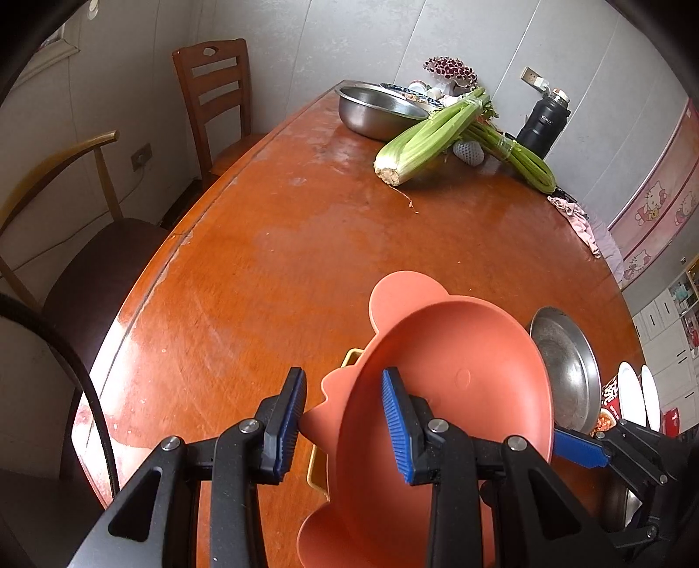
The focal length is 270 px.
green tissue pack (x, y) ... green tissue pack not found
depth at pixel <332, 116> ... 0.41m
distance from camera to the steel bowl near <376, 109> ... 0.31m
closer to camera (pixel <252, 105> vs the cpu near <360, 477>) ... cpu not visible
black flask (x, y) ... <544, 126>
